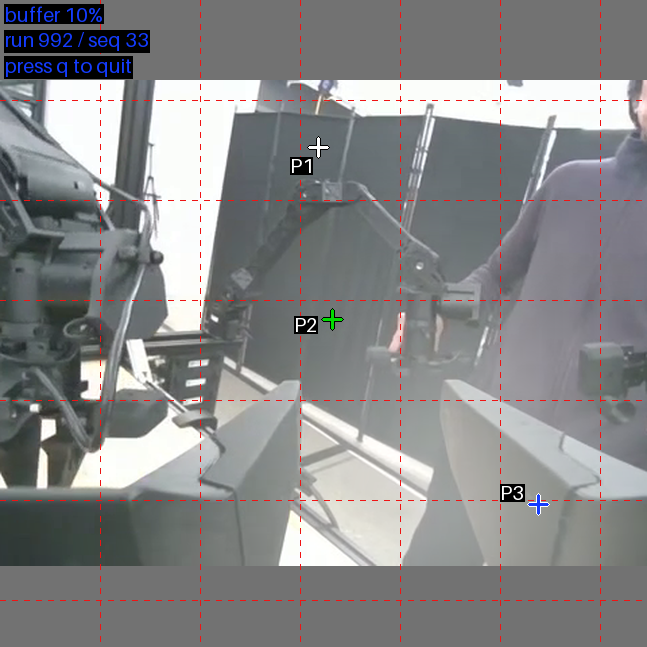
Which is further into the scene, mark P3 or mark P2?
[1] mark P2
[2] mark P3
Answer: 1
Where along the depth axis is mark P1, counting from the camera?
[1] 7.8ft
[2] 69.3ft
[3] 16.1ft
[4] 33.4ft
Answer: 1
